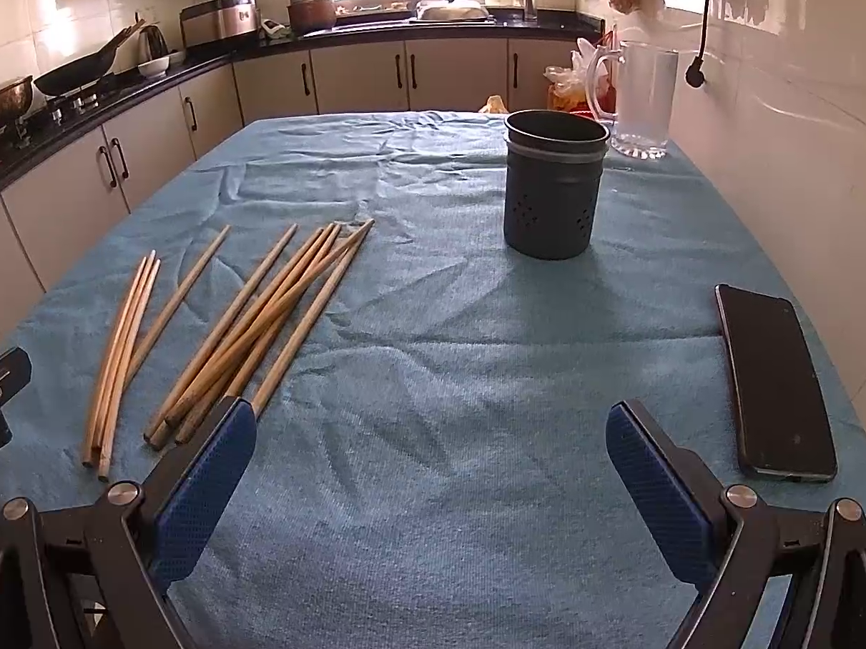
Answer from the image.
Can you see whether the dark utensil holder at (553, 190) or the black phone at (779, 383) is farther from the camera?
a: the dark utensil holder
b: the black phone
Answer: a
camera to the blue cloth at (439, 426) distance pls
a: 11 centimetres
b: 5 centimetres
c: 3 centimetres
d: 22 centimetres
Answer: d
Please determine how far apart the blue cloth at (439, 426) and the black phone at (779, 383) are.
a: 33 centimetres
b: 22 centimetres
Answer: b
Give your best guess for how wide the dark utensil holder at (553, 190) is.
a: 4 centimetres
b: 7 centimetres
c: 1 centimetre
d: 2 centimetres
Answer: b
